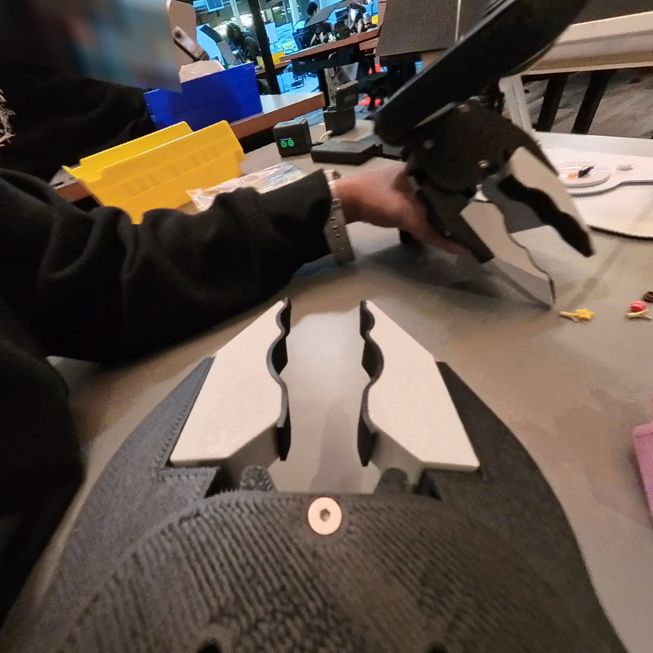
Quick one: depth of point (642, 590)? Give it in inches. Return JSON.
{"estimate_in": 4.4}
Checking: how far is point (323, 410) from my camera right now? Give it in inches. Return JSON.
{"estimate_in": 7.6}
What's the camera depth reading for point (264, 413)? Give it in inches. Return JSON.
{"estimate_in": 2.9}
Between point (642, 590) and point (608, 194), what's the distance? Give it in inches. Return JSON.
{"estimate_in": 13.6}
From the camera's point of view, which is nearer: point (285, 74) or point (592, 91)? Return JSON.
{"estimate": "point (592, 91)"}
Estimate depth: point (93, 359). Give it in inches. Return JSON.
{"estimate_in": 10.4}
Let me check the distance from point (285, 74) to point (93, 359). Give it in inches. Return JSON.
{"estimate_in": 251.4}
